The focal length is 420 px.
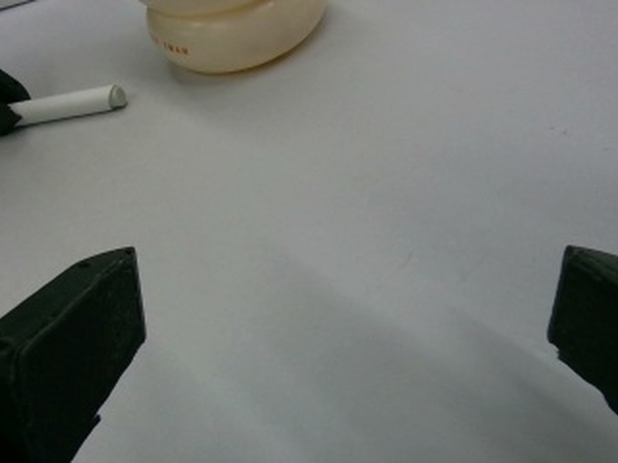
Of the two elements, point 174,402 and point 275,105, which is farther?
point 275,105

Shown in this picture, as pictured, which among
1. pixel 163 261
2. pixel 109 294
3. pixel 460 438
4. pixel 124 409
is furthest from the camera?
pixel 163 261

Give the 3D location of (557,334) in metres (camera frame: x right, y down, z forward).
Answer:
(0.047, 0.020, 0.080)

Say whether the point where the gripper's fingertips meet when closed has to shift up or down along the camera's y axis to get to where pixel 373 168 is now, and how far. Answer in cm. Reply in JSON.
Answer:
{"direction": "up", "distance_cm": 3.1}

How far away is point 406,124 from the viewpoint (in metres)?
0.176

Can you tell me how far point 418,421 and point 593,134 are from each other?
0.123m

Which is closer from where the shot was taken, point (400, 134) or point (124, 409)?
point (124, 409)

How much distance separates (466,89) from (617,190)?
0.238 feet

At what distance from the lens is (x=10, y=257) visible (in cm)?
17.7

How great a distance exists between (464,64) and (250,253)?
131 millimetres

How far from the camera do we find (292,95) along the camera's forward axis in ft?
0.668

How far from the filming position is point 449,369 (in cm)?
11.7

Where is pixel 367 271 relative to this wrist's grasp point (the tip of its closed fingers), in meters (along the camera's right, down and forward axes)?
(0.011, 0.007, 0.027)

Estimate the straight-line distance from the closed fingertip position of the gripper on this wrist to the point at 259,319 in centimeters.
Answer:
4.1

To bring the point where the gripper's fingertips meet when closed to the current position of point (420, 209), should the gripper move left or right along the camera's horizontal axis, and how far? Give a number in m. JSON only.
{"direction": "right", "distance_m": 0.031}

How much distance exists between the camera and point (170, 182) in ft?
0.605

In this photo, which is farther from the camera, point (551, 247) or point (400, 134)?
point (400, 134)

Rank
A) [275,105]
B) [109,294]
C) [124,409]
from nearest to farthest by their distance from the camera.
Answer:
[109,294], [124,409], [275,105]

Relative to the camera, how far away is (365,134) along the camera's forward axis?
7.01 inches

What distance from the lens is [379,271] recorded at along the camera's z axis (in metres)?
0.139

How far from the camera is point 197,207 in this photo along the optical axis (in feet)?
0.565

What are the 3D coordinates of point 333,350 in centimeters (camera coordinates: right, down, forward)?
(0.7, 3.6, 12.6)

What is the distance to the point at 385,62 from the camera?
205 mm

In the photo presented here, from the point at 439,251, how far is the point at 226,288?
0.240 ft

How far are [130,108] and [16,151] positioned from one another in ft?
0.215

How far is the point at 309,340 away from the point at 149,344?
0.178ft

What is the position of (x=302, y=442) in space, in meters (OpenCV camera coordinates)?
(-0.002, 0.057, 0.113)
